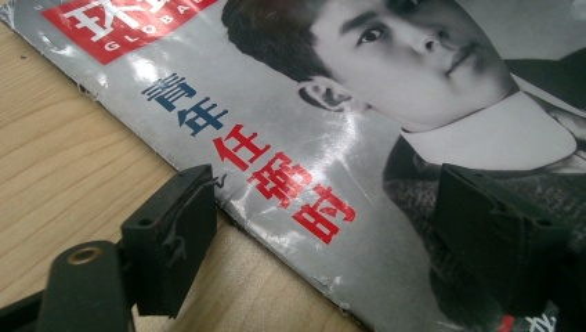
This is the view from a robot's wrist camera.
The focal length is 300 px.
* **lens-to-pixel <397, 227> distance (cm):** 10
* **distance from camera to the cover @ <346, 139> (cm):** 12
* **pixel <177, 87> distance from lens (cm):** 12
